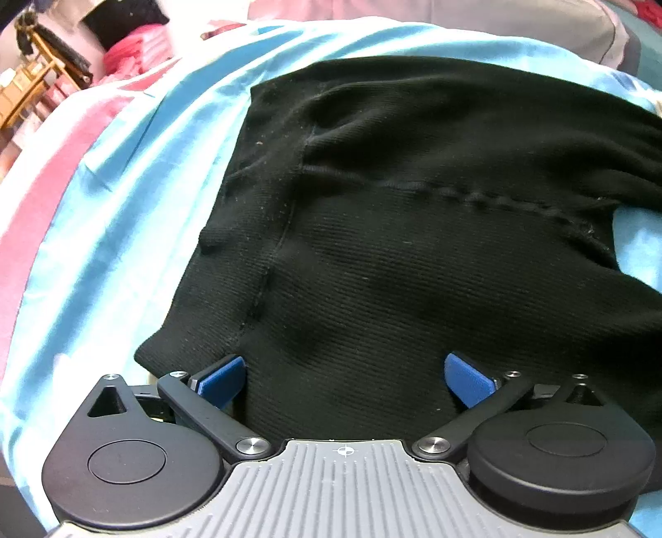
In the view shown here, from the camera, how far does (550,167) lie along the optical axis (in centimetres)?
16.3

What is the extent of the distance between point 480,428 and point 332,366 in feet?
0.300

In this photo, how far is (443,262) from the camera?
6.02 inches

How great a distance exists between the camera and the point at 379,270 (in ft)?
0.519

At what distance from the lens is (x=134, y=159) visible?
0.817 ft

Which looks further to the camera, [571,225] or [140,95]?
[140,95]

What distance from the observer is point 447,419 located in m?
0.125

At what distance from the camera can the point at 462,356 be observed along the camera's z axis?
12.3 centimetres

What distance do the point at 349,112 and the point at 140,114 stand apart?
25.7cm

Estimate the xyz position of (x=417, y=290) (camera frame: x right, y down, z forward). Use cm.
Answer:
(3.8, 0.4, 15.1)

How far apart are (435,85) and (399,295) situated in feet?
0.546

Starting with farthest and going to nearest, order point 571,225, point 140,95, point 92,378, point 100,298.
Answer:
1. point 140,95
2. point 100,298
3. point 92,378
4. point 571,225

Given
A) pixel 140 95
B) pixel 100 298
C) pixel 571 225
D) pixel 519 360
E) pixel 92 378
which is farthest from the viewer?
pixel 140 95

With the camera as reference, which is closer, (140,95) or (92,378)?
(92,378)

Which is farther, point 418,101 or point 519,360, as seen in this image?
point 418,101

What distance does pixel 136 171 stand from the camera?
0.772 feet

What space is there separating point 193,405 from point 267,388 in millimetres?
71

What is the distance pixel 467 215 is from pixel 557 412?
0.126 m

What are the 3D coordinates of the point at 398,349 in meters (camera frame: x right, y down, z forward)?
(0.027, 0.032, 0.143)

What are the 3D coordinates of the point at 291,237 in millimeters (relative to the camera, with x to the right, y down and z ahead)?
(-30, -26, 177)

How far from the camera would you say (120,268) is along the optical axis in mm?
210

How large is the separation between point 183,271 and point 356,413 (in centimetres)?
14.4

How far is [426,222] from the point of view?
0.549ft
